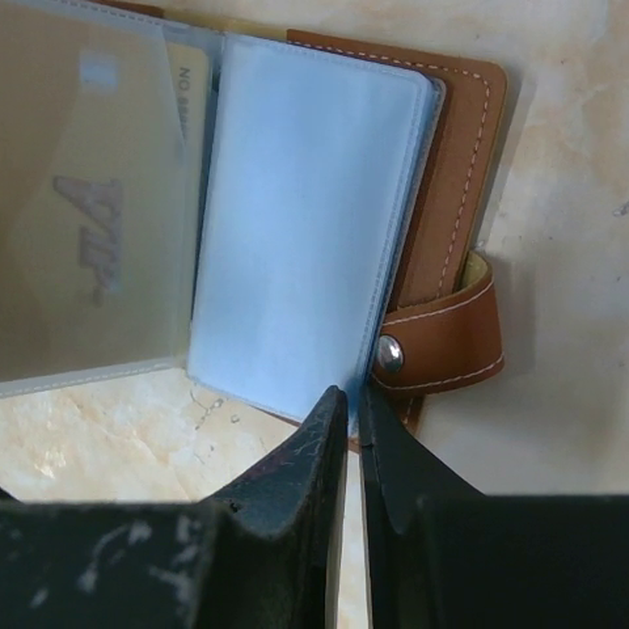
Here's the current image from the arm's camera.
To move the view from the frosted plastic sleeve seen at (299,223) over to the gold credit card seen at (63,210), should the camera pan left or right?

Left

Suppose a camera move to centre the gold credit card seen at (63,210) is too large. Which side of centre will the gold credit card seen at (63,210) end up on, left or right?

Right

